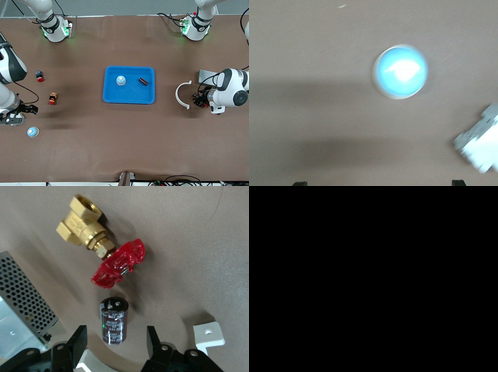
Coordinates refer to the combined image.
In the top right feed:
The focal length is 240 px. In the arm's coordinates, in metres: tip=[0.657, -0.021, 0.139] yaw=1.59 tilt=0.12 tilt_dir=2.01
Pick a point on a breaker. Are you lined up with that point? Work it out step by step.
Breaker: at (494, 145)
Going straight down, the gripper lands at: (373, 136)
Gap right in the image ~ 0.143 m
Gap up in the image ~ -0.009 m
Image right, in the arm's axes = (cos(yaw), sin(yaw)) = (cos(1.59), sin(1.59)) = (-0.019, 1.000)
Image up, in the arm's axes = (-sin(yaw), cos(yaw)) = (-1.000, -0.019)
Move = gap right * image right + gap up * image up = 0.143 * (-0.019, 1.000) + (-0.009) * (-1.000, -0.019) = (0.006, 0.143) m
Goal = tip + move = (0.657, -0.021) + (0.006, 0.143) = (0.663, 0.122) m
Distance to move = sqrt(0.006**2 + 0.143**2) = 0.143 m
Lined up (within 0.02 m)? 0.143 >= 0.02, so no
